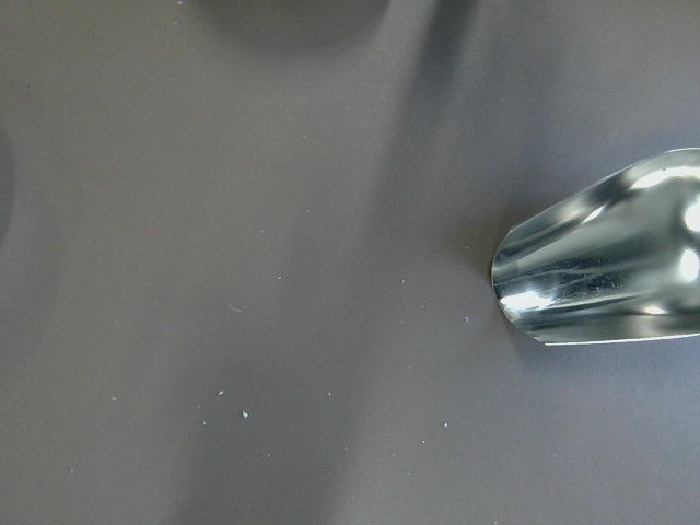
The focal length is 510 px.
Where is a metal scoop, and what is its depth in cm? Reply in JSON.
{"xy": [602, 268], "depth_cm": 28.9}
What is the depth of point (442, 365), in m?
0.303
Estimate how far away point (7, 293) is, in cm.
31.3
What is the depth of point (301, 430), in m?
0.302
